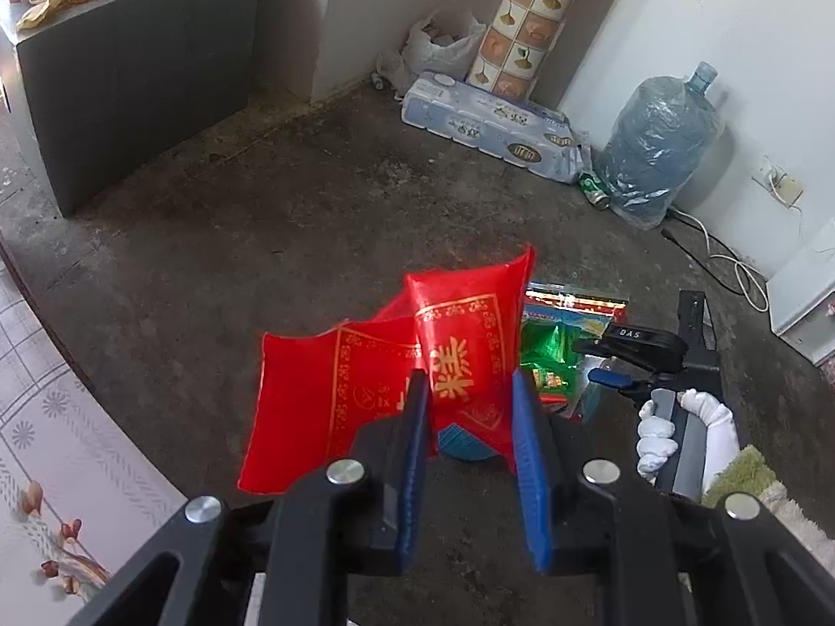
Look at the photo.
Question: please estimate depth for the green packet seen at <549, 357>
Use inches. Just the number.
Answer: 23.8

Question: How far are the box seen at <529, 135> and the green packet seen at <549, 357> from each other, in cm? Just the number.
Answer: 76.7

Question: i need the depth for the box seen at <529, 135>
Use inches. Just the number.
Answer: 47.2

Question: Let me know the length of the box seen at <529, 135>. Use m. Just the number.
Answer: 0.496

